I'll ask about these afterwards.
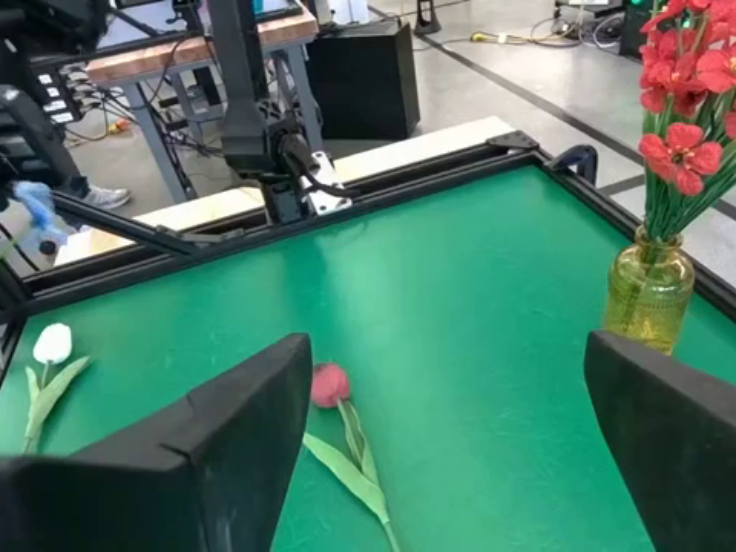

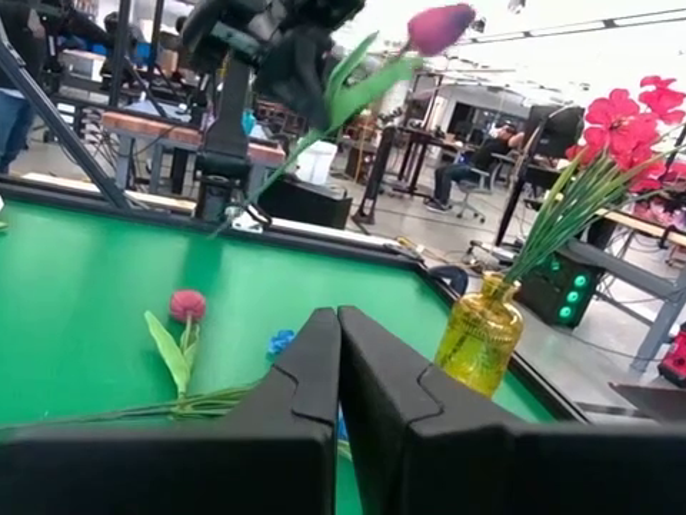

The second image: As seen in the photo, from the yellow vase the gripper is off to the left.
